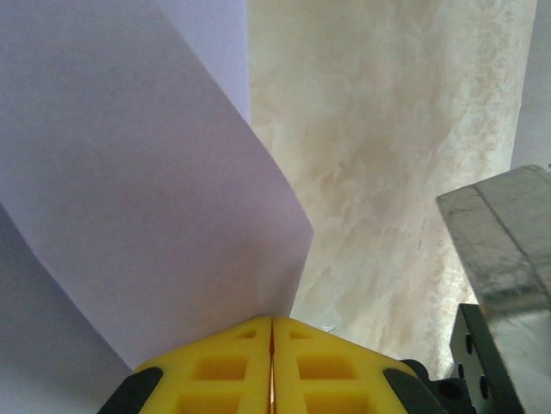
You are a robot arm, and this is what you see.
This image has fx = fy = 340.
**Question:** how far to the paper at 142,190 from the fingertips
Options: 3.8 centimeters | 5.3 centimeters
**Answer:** 5.3 centimeters

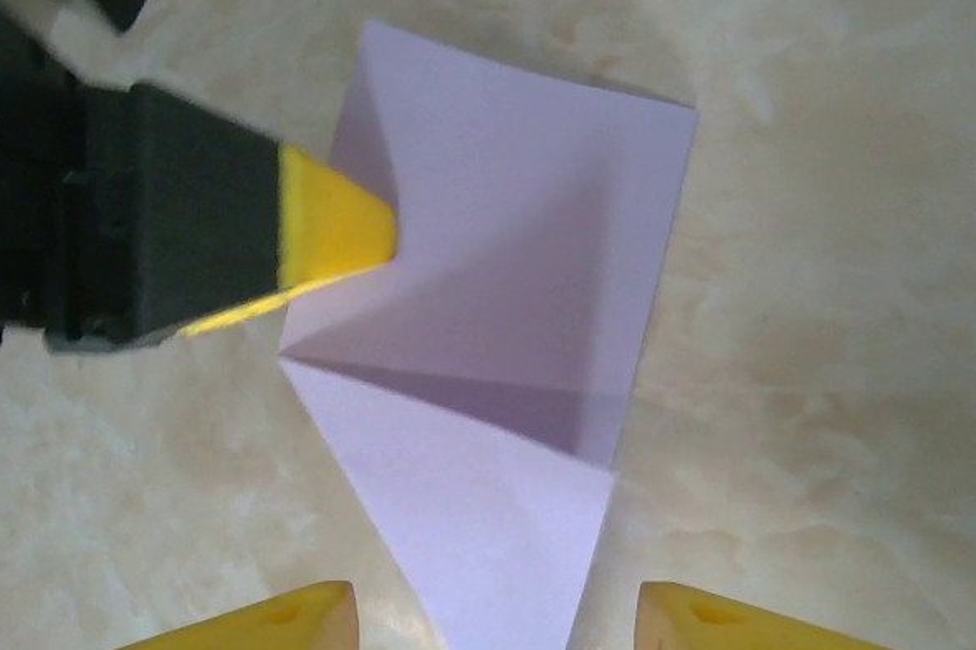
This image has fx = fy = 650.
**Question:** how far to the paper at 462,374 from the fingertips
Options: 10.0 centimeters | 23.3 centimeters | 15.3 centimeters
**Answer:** 10.0 centimeters

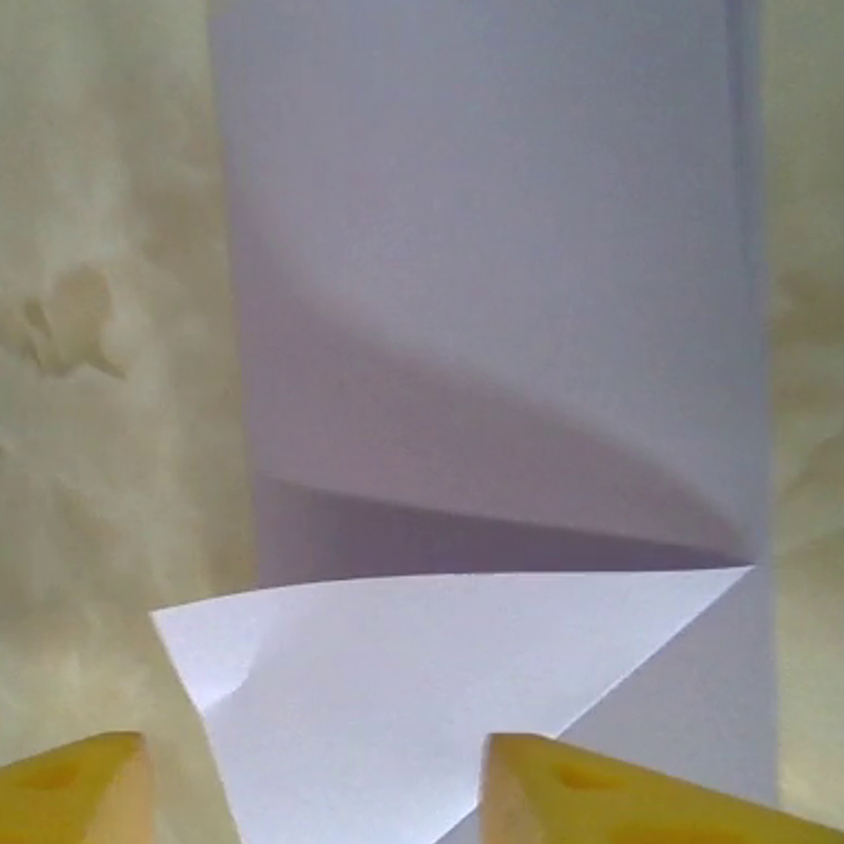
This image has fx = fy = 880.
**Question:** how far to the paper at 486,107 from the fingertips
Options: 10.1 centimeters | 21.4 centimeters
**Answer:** 10.1 centimeters

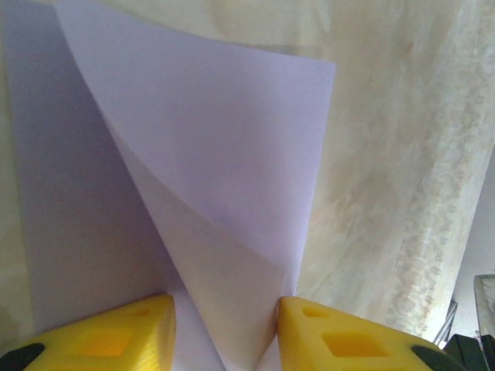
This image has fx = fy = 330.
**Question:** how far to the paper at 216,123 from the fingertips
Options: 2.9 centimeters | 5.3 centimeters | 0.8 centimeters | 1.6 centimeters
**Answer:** 5.3 centimeters

